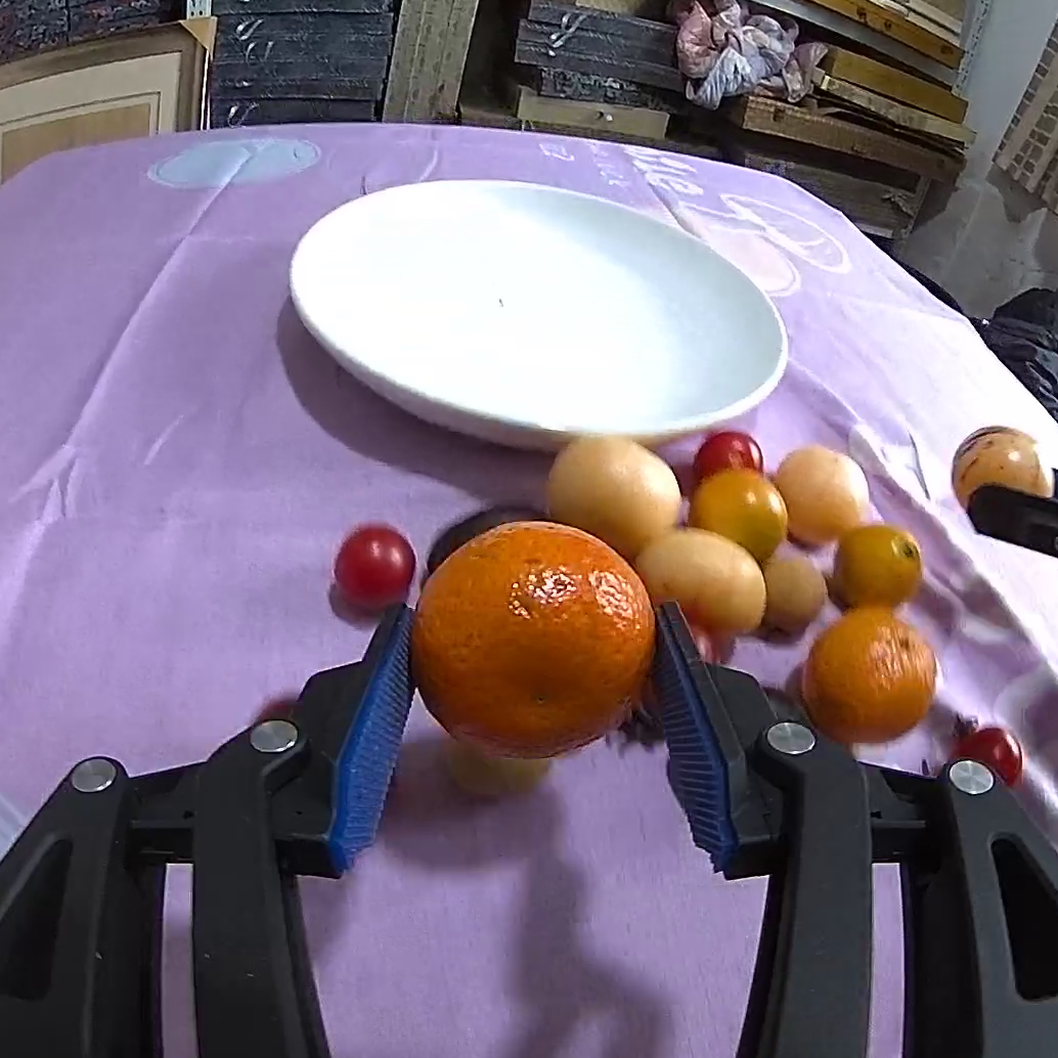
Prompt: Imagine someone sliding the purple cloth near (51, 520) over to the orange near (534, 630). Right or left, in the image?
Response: right

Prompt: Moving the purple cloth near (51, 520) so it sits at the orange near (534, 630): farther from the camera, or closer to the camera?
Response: closer

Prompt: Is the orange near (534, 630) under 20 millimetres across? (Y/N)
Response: N

